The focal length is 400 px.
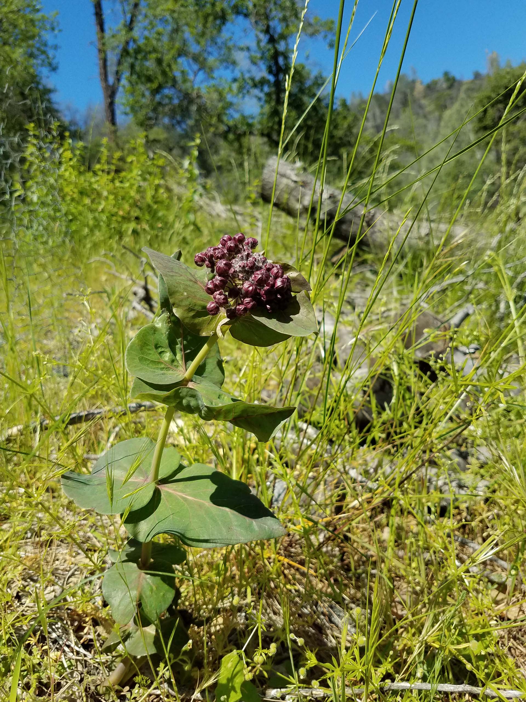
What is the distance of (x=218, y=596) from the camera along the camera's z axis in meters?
1.03

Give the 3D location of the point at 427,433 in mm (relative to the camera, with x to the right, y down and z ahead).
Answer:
(475, 237, 1165)

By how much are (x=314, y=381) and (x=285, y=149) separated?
8.65m

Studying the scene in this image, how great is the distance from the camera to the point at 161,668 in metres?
0.86

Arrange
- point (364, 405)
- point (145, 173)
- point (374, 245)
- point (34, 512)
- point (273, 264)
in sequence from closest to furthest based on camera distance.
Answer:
point (273, 264), point (34, 512), point (364, 405), point (374, 245), point (145, 173)

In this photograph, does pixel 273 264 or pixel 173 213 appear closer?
pixel 273 264

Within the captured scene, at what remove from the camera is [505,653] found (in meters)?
1.06

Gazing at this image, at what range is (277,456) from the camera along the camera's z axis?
1.23 meters

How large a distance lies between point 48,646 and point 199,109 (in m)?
21.4

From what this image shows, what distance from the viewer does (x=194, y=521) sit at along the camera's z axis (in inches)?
33.5

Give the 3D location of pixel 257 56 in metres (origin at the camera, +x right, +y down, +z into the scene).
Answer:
(-0.24, -12.57, 17.23)

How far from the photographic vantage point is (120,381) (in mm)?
1333

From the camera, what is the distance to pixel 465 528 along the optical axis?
1.50 meters

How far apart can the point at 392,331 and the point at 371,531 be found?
3.68ft

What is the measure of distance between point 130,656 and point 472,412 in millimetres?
1446

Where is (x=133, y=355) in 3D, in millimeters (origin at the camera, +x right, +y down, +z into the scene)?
(-291, 10, 904)

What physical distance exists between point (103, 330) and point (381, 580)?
1054 millimetres

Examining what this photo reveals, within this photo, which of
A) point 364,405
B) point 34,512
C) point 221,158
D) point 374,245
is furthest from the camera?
point 221,158

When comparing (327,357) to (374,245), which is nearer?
(327,357)

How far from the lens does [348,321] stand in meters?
2.31

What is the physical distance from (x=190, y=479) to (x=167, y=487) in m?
0.06

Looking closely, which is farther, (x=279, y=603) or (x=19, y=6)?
(x=19, y=6)

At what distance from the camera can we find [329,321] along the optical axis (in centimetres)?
284
